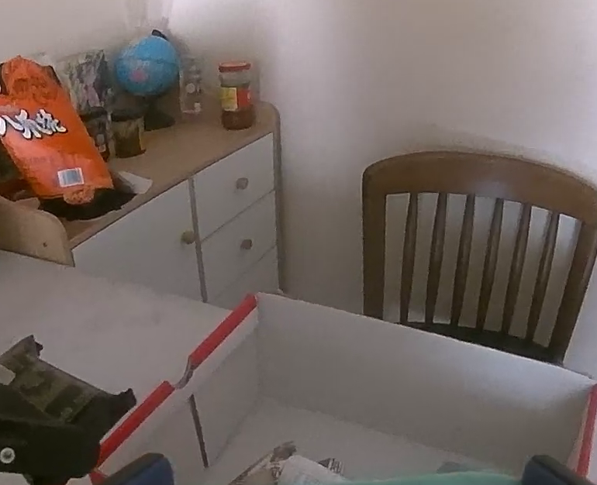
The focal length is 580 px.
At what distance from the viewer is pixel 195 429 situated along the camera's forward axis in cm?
41.1

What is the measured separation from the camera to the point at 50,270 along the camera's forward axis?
739mm

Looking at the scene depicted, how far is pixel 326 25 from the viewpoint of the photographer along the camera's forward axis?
1092 millimetres

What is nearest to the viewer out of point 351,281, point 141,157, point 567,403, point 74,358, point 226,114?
point 567,403

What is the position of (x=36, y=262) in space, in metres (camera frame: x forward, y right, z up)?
(0.762, -0.372, -0.018)

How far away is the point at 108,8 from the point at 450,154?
79.0 cm

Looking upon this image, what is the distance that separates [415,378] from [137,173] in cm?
71.0

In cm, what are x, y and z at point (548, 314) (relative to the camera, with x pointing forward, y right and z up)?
(106.0, 49.3, -13.3)

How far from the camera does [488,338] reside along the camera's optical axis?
1096 mm

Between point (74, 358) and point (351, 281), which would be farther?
point (351, 281)

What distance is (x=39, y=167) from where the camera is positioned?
77.0cm

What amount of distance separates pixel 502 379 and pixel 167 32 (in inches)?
45.09

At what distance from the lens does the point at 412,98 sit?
1.076 metres

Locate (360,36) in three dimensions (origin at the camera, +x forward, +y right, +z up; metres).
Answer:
(1.069, 0.113, 0.402)

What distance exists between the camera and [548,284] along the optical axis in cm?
104.2

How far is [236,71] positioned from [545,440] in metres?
0.947

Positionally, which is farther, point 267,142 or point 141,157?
point 267,142

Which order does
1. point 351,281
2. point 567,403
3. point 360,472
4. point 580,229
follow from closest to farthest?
point 567,403
point 360,472
point 580,229
point 351,281

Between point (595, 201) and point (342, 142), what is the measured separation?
0.518 m

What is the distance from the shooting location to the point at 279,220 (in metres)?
1.339

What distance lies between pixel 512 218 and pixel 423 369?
71.2cm

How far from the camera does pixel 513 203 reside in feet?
3.375

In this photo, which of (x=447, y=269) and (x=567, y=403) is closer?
(x=567, y=403)
